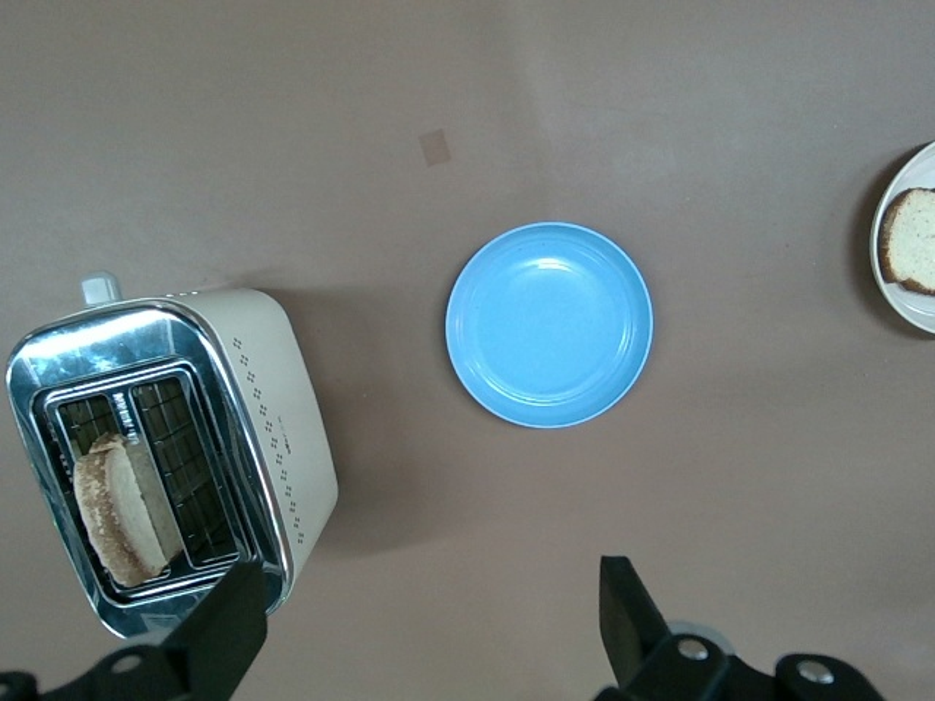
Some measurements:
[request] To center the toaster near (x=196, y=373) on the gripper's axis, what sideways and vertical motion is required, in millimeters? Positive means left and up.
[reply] (178, 31)
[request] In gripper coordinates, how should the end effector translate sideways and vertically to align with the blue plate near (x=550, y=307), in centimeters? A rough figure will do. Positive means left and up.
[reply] (-9, 8)
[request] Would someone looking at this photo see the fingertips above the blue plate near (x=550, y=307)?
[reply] no
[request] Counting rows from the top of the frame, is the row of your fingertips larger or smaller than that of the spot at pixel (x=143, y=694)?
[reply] smaller
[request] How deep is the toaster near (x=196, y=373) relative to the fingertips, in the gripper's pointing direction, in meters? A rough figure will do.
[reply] 0.22
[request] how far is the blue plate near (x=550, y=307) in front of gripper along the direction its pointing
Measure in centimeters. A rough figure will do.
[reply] 40
